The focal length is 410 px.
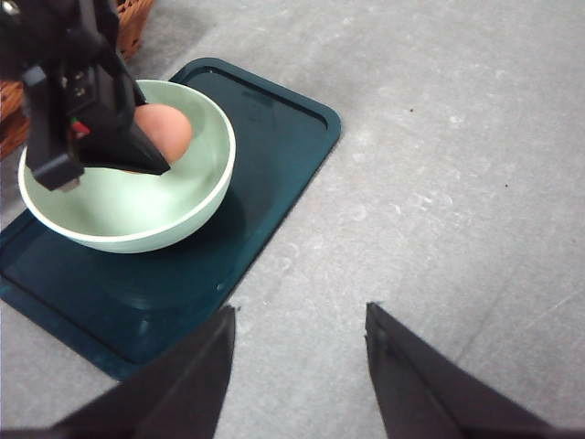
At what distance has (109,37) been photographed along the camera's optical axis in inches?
9.25

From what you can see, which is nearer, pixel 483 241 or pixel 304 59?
pixel 483 241

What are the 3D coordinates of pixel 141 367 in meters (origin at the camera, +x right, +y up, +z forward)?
(-0.098, -0.091, 0.255)

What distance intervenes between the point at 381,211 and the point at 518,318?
121 millimetres

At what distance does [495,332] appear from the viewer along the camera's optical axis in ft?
0.924

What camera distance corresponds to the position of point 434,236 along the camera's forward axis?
0.318 meters

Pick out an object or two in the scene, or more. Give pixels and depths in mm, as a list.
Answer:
- egg [169, 129]: 255 mm
- bowl [137, 206]: 311 mm
- tray [275, 155]: 347 mm

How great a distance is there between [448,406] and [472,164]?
1.042ft

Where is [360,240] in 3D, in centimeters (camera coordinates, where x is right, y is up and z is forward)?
(4.6, -1.6, 31.4)

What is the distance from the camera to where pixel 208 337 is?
10.1 centimetres

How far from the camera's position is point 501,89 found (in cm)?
40.6

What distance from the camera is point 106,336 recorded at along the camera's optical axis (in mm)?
266

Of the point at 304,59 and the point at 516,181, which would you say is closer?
the point at 516,181

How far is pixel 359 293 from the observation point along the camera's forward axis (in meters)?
0.292

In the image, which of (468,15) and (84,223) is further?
(468,15)

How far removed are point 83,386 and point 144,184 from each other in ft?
0.477

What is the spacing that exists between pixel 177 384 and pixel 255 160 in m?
0.277

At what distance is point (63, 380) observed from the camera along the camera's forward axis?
0.254 m
